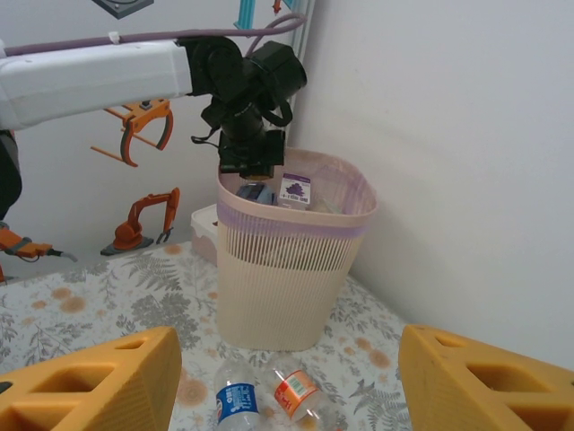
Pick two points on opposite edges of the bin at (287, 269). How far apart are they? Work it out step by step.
Physical size: about 37.0 cm
Opposite edges: (294, 350), (298, 149)
Size in the image = sqrt((298 - 294)^2 + (350 - 149)^2) = 201 px
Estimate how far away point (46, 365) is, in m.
0.07
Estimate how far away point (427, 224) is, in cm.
73.4
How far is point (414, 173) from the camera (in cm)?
73.6
